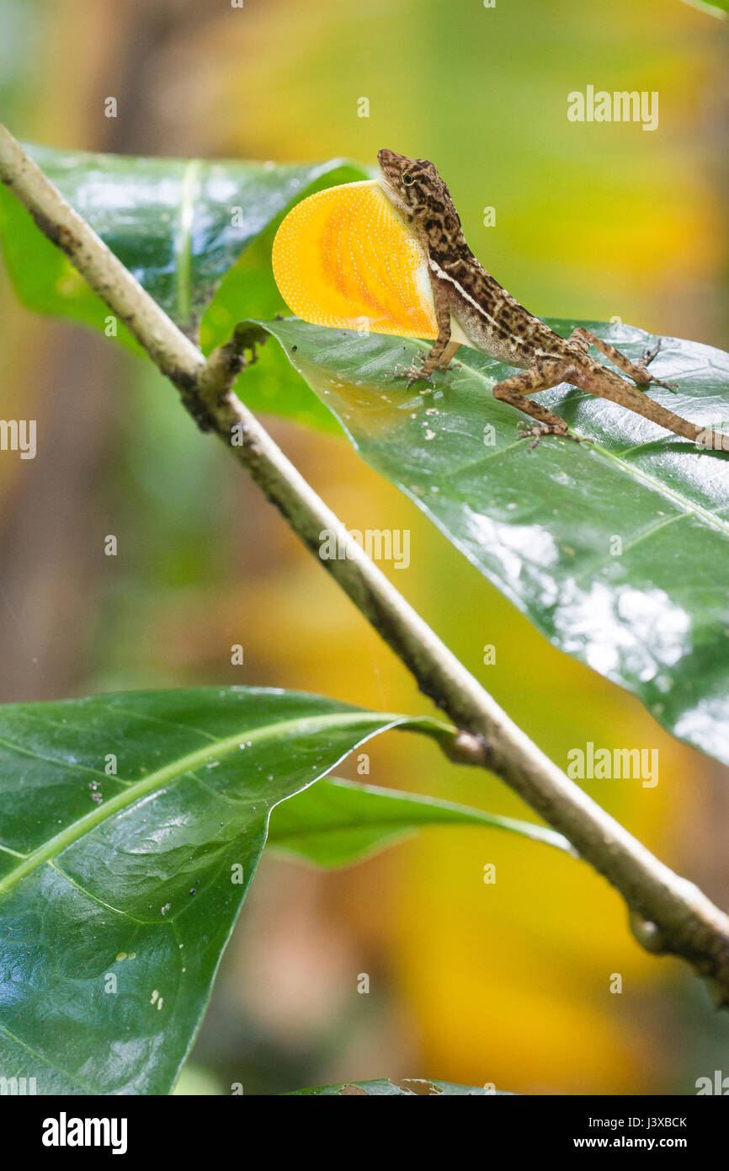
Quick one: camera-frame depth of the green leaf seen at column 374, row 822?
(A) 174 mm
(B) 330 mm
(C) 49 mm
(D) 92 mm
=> (A) 174 mm
